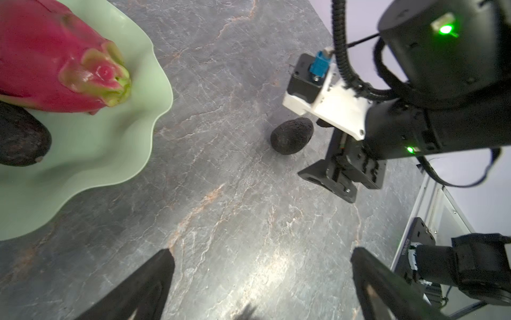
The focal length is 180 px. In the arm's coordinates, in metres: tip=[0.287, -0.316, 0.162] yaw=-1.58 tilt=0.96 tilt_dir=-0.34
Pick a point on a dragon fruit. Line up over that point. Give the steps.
Dragon fruit: pixel (55, 60)
Spot straight below the gripper: (204, 251)
Error right in the image: about -0.145 m
Error up in the image: about 0.129 m
Image right, in the arm's axes = (cos(yaw), sin(yaw)) = (cos(-1.58), sin(-1.58)) = (-0.009, -1.000)
Image up, in the arm's axes = (-sin(yaw), cos(yaw)) = (1.000, -0.009)
Move = error right * image right + error up * image up = -0.145 * (-0.009, -1.000) + 0.129 * (1.000, -0.009) = (0.130, 0.144) m
Goal = tip + move = (0.287, -0.316) + (0.130, 0.144) = (0.417, -0.172) m
Length of the move = sqrt(0.130^2 + 0.144^2) = 0.194 m
Lined up before the move (within 0.02 m)? 0.194 >= 0.02, so no
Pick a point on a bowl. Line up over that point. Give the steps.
Bowl: pixel (90, 154)
Spot straight below the gripper: (204, 251)
Error right in the image: about -0.131 m
Error up in the image: about 0.089 m
Image right, in the arm's axes = (cos(yaw), sin(yaw)) = (cos(-1.58), sin(-1.58)) = (-0.009, -1.000)
Image up, in the arm's axes = (-sin(yaw), cos(yaw)) = (1.000, -0.009)
Move = error right * image right + error up * image up = -0.131 * (-0.009, -1.000) + 0.089 * (1.000, -0.009) = (0.090, 0.130) m
Goal = tip + move = (0.287, -0.316) + (0.090, 0.130) = (0.377, -0.186) m
Length of the move = sqrt(0.090^2 + 0.130^2) = 0.158 m
Lined up before the move (within 0.02 m)? 0.158 >= 0.02, so no
